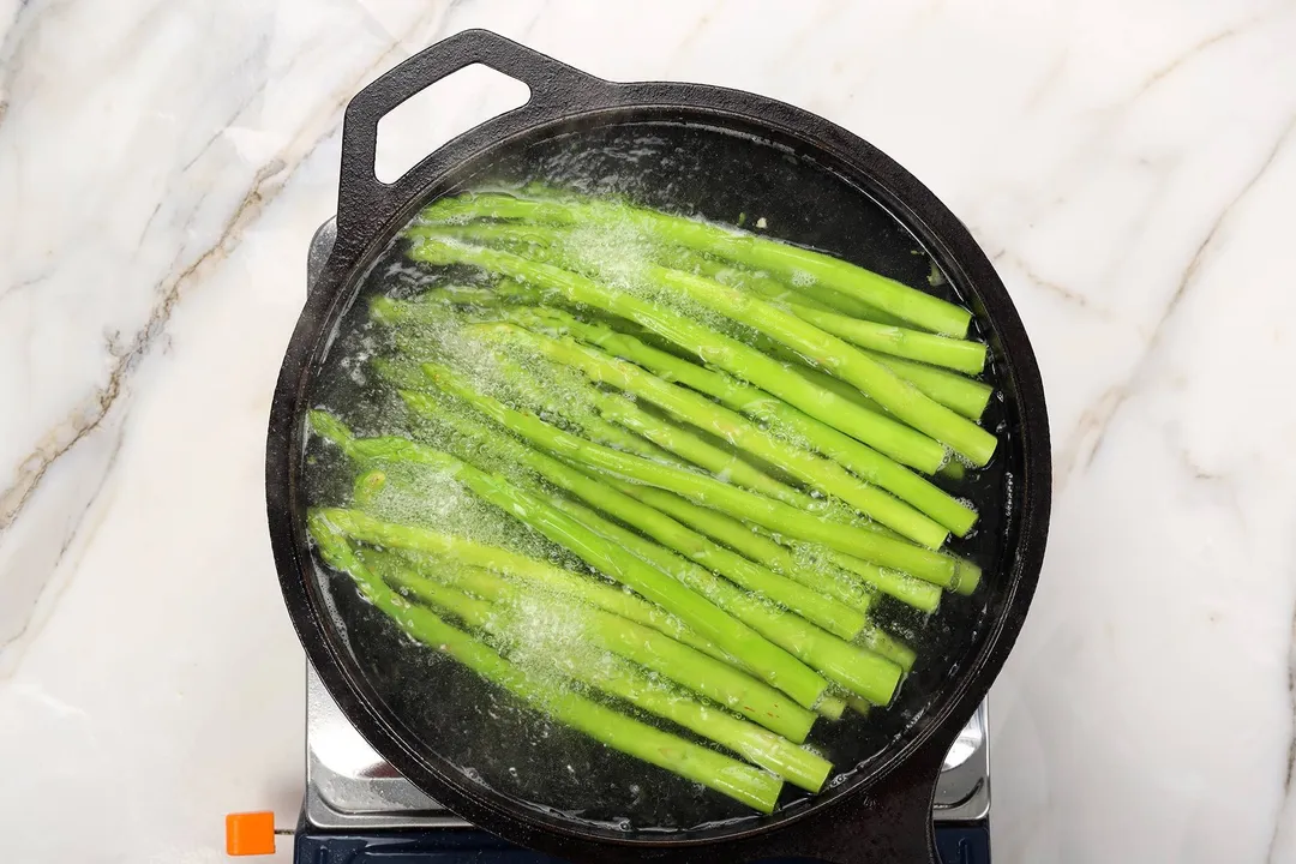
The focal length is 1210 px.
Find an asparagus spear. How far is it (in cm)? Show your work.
Position in the image: (690, 574)
Opposite edges: (352, 438), (892, 687)
Size in pixels = sqrt((892 - 352)**2 + (687 - 438)**2) = 595 px
Actual size ~ 22.9 cm
Distance from the camera = focal length * actual size / size in pixels = 1210 * 22.9 / 595 = 46.6 cm
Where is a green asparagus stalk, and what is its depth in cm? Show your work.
Position in the image: (724, 249)
Opposite edges: (436, 202), (969, 315)
Size in pixels = sqrt((969 - 436)**2 + (315 - 202)**2) = 545 px
Actual size ~ 21.6 cm
Distance from the camera = focal length * actual size / size in pixels = 1210 * 21.6 / 545 = 48.0 cm
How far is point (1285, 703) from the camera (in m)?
0.572
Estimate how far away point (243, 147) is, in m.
0.606
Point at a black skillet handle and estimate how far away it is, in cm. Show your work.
Position in the image: (412, 79)
Opposite edges: (340, 183), (545, 55)
Size in pixels = sqrt((545 - 340)**2 + (183 - 55)**2) = 242 px
Actual size ~ 9.2 cm
Distance from the camera = focal length * actual size / size in pixels = 1210 * 9.2 / 242 = 46.0 cm
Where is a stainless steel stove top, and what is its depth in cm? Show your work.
Position in the image: (403, 804)
Opposite edges: (310, 717), (989, 799)
Size in pixels = sqrt((989 - 310)**2 + (799 - 717)**2) = 684 px
Actual size ~ 29.1 cm
Distance from the camera = focal length * actual size / size in pixels = 1210 * 29.1 / 684 = 51.5 cm
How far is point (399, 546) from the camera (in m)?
0.473
